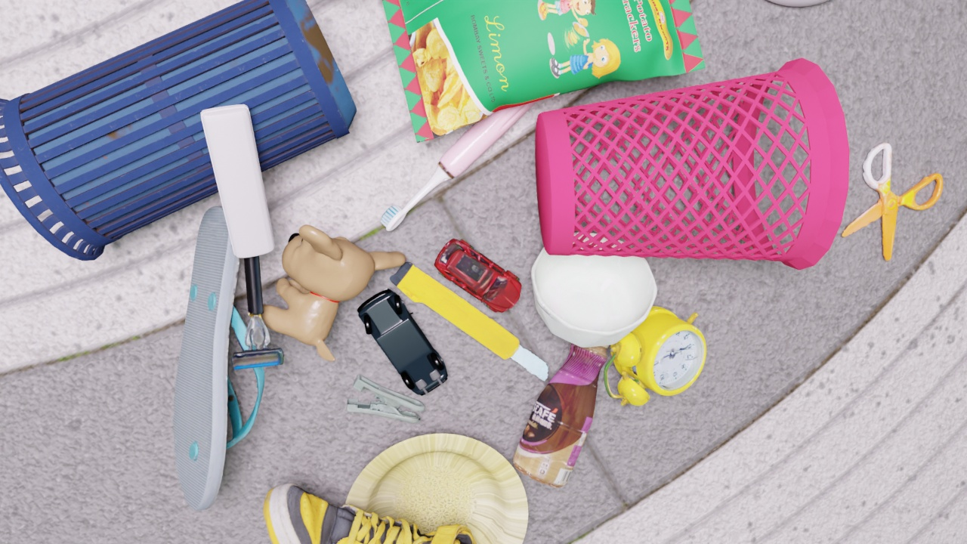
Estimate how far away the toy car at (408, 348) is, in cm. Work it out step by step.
Edges: (371, 297), (434, 388)
Actual size parallel to the image plane ≈ 10.8 cm
Apparent size = sqrt((434 - 371)^2 + (388 - 297)^2) = 111 px
Focal length ≈ 690 px
Distance from the camera = focal length * actual size / apparent size = 690 * 10.8 / 111 = 67.1 cm
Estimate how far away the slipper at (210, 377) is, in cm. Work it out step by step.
Edges: (214, 207), (195, 509)
Actual size parallel to the image plane ≈ 27.7 cm
Apparent size = sqrt((214 - 195)^2 + (509 - 207)^2) = 303 px
Distance from the camera = focal length * actual size / apparent size = 690 * 27.7 / 303 = 63.1 cm
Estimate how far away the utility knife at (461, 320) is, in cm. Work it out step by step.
Edges: (396, 272), (548, 375)
Actual size parallel to the image plane ≈ 18.1 cm
Apparent size = sqrt((548 - 396)^2 + (375 - 272)^2) = 184 px
Distance from the camera = focal length * actual size / apparent size = 690 * 18.1 / 184 = 67.9 cm
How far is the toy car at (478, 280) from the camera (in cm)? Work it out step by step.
Edges: (441, 249), (517, 302)
Actual size parallel to the image plane ≈ 8.9 cm
Apparent size = sqrt((517 - 441)^2 + (302 - 249)^2) = 93 px
Distance from the camera = focal length * actual size / apparent size = 690 * 8.9 / 93 = 66.0 cm
